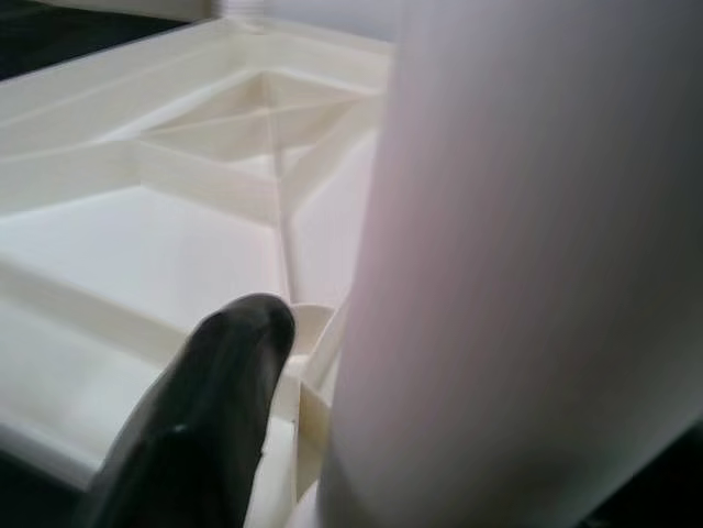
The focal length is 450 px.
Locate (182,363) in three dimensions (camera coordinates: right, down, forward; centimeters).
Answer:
(-2.6, 1.6, 6.8)

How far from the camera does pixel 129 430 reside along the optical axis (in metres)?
0.06

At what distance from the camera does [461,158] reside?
0.05m

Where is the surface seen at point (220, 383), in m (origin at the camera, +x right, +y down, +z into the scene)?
(-0.019, 0.018, 0.065)

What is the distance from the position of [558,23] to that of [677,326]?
0.04m

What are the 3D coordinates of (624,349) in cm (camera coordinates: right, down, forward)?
(3.7, 1.2, 6.0)

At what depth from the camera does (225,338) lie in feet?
0.24

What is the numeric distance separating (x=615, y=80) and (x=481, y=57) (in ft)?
0.04

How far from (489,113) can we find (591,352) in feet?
0.12

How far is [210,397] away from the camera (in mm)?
63

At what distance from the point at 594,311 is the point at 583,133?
0.074ft

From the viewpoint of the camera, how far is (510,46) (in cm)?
4.4

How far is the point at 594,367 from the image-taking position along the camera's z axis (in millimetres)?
62

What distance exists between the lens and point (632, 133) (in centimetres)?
4.5

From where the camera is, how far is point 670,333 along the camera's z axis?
0.194 ft

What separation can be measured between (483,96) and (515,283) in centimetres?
2.2

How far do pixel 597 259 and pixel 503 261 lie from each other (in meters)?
0.01

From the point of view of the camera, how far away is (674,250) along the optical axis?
0.05 m
